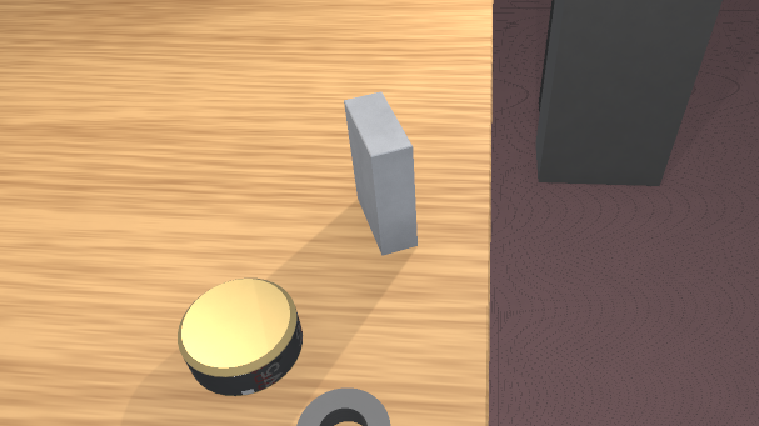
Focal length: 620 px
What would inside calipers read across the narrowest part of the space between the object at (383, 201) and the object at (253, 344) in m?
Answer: 0.090
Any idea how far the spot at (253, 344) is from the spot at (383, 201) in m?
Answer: 0.143
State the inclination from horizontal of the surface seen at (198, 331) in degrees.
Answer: 0
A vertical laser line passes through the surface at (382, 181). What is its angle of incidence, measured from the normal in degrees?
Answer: 90
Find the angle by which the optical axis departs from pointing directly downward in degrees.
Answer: 46
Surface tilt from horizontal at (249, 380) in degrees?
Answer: 90
